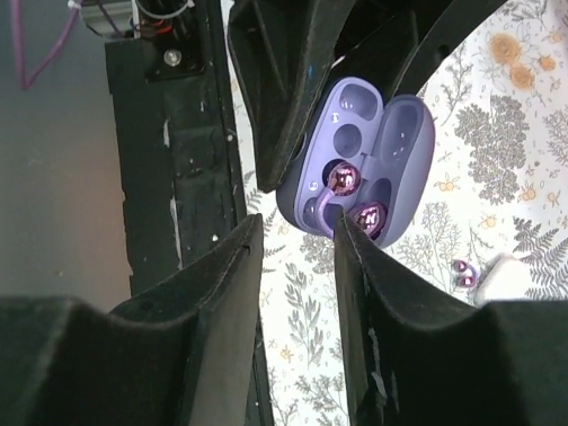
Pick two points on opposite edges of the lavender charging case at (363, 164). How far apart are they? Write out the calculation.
Real span ≈ 5.0 cm
Opposite edges: (302, 145), (425, 184)
Span in the image = √((425 − 302)² + (184 − 145)²) = 129 px
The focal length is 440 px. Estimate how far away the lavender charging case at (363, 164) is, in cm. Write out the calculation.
Depth = focal length × real span / span in the image = 440 × 5.0 / 129 = 17.1 cm
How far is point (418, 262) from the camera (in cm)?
48.7
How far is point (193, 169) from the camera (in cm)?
49.6
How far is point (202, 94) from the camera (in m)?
0.515
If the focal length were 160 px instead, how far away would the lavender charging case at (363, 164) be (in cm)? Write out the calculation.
Depth = focal length × real span / span in the image = 160 × 5.0 / 129 = 6.2 cm
